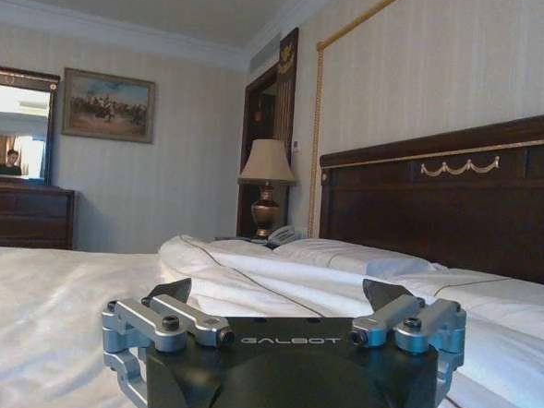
point column 286, row 190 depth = 2.8 metres
depth to point column 203, row 185 = 3.7 metres
Euclidean point column 210, row 234–point column 203, row 185 = 0.5 metres
point column 110, row 111 depth from viewpoint = 3.3 metres
farther item, point column 210, row 234 vs point column 16, row 205 = Point column 210, row 234
point column 231, row 148/point column 3, row 400 farther from lens = Point column 231, row 148
point column 231, row 148 ↔ point column 110, row 111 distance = 1.2 metres
point column 286, row 190 to point column 3, row 400 straight line = 2.4 metres
